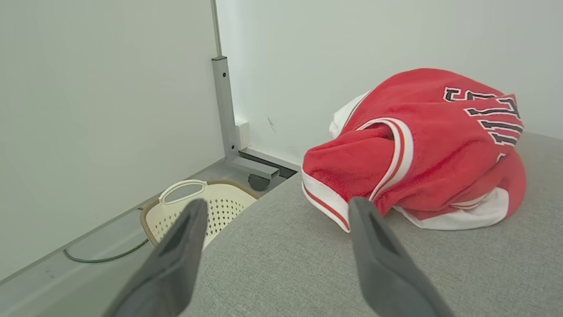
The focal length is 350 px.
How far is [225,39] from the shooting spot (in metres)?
1.08

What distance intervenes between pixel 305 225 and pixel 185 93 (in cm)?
66.3

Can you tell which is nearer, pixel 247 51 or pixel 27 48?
pixel 27 48

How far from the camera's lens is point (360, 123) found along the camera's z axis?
372 millimetres

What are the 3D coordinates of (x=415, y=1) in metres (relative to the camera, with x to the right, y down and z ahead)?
(0.269, -0.314, 0.724)

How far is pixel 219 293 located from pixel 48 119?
0.56 metres

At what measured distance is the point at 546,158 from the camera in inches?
16.32

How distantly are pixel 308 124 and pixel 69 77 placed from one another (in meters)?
0.59

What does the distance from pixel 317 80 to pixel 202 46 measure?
1.024 ft

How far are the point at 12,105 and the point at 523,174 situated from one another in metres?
0.79

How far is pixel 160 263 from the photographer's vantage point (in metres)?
0.08

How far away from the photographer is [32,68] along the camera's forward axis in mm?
622

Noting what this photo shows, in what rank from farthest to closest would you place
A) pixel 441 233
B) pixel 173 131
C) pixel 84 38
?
pixel 173 131 > pixel 84 38 > pixel 441 233

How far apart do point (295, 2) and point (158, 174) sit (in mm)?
553

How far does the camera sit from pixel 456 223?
0.999 ft

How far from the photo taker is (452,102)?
0.34 metres

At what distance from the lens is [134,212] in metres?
0.89

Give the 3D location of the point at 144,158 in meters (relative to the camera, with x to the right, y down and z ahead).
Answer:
(-0.338, 0.001, 0.844)

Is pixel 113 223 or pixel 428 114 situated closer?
pixel 428 114

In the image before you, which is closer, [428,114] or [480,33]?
[428,114]

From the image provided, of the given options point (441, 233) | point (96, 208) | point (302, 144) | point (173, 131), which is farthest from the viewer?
point (302, 144)

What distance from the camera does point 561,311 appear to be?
0.23 meters

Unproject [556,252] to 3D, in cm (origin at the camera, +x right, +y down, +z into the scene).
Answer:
(22.9, 7.7, 27.4)
